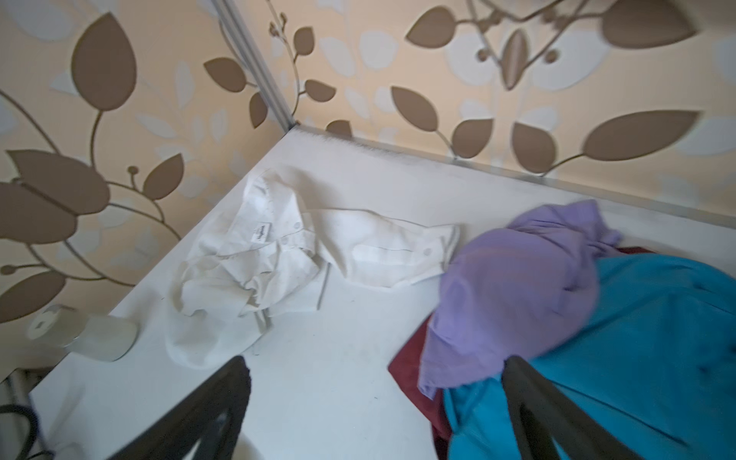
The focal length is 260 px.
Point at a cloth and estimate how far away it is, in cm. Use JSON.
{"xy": [519, 280], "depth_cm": 28.6}
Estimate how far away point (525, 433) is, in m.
0.080
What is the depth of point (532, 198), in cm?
42.7
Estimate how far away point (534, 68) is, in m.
0.358
